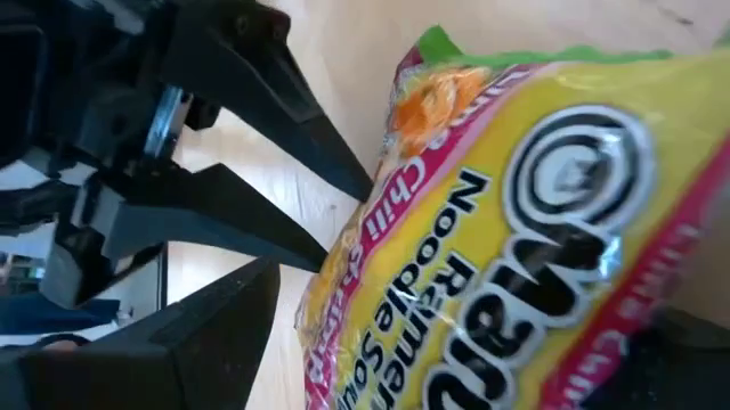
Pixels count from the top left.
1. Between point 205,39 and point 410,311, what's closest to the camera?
point 410,311
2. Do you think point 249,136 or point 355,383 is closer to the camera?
point 355,383
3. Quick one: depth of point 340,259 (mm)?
109
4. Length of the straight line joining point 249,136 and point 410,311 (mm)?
229
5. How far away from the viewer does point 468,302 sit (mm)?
68
